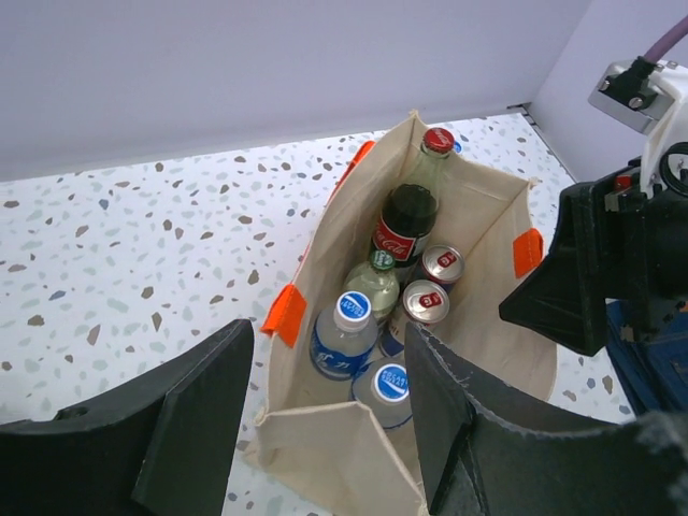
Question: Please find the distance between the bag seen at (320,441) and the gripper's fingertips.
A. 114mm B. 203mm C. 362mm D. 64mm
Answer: B. 203mm

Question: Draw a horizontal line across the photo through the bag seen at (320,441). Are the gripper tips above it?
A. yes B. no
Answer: A. yes

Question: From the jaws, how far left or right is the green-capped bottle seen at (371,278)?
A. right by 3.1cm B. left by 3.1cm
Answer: A. right by 3.1cm

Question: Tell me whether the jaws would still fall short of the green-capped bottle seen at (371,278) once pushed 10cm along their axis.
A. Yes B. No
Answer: A. Yes

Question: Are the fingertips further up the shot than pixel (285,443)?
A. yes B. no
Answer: A. yes

